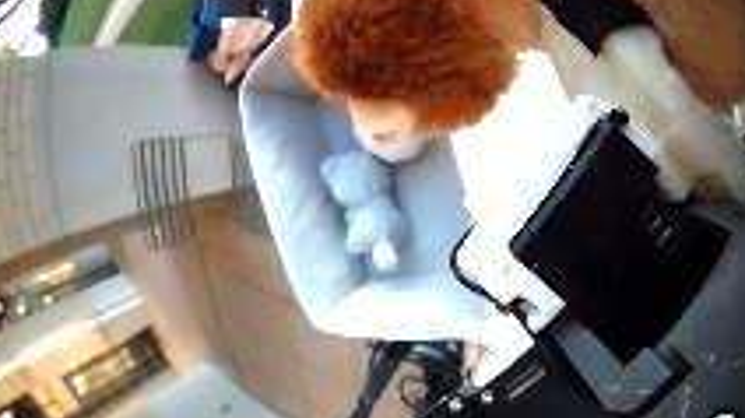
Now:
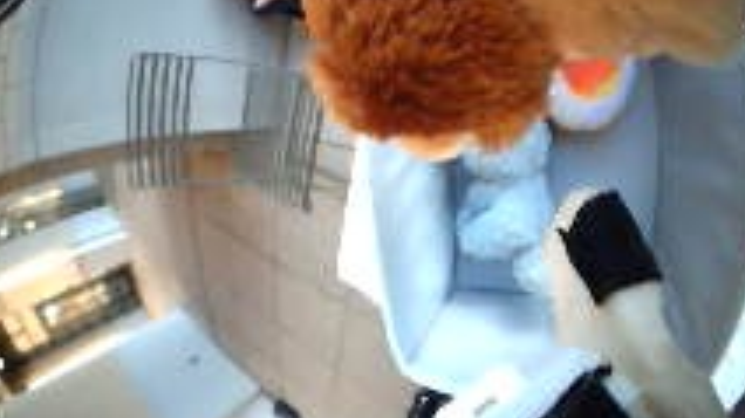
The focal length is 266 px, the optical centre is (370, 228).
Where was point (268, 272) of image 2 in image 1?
[283, 312]
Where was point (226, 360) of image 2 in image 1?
[256, 404]
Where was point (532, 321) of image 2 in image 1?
[406, 289]
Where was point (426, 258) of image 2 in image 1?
[326, 259]
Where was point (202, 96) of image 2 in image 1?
[195, 165]
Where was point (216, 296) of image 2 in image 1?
[237, 343]
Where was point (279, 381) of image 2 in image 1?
[310, 416]
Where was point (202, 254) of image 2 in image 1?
[218, 305]
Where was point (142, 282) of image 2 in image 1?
[165, 342]
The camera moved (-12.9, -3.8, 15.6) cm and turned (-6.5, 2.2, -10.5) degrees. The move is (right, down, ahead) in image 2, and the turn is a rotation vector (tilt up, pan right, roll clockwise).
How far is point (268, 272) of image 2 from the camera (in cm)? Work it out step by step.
Match in image 1: (283, 312)
Lens distortion: small
Corrected for the turn = (283, 312) rotated by (6.5, -2.2, 10.5) degrees = (263, 263)
Disparity in y = 263 - 272 = -9 px, too small to triangulate
Depth by eye ≈ 187.5 cm
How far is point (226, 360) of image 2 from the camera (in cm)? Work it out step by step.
Match in image 1: (256, 404)
Lens distortion: too large to triangulate
Depth by eye ≈ 301.0 cm
